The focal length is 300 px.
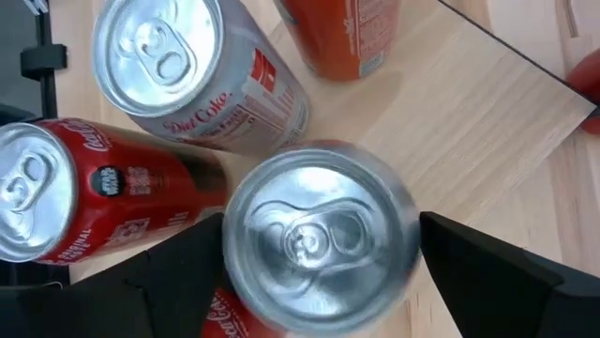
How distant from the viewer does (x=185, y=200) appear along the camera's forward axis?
16.8 cm

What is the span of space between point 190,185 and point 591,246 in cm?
27.3

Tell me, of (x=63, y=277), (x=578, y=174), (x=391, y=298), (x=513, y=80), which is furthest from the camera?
(x=63, y=277)

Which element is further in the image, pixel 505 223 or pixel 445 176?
pixel 505 223

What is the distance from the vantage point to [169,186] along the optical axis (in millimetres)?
154

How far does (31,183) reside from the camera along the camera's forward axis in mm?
120

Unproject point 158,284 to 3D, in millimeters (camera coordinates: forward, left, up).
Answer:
(65, 30, -24)

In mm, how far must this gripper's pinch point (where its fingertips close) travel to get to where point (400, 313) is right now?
175

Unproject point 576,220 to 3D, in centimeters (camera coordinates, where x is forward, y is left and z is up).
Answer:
(21.5, -19.8, -3.5)

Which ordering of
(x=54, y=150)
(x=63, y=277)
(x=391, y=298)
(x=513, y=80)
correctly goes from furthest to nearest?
(x=63, y=277) → (x=513, y=80) → (x=54, y=150) → (x=391, y=298)

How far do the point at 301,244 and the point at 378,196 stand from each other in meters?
0.027

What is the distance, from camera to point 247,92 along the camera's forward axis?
0.113 metres

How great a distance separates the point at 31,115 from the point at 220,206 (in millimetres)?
286

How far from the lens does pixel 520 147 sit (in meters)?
0.186

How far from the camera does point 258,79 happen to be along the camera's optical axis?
117 millimetres

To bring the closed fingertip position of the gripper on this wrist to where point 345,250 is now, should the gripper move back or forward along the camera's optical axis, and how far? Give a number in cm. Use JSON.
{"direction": "back", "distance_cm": 1.9}

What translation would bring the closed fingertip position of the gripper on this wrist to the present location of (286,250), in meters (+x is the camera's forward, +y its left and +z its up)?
(-0.016, 0.014, -0.006)

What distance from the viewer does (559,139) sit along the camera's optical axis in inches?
7.14

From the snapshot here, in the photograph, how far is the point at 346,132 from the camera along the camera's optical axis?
8.34 inches

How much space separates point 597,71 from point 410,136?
0.118m

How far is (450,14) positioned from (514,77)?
0.187ft

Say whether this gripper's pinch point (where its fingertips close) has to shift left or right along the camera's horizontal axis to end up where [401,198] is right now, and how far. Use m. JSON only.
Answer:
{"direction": "right", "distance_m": 0.021}

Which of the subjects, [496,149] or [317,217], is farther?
[496,149]

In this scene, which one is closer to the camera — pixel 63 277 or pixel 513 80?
pixel 513 80

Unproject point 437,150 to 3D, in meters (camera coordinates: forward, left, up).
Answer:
(0.197, -0.091, 0.013)

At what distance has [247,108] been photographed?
119 millimetres

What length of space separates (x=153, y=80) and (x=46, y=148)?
0.055 metres
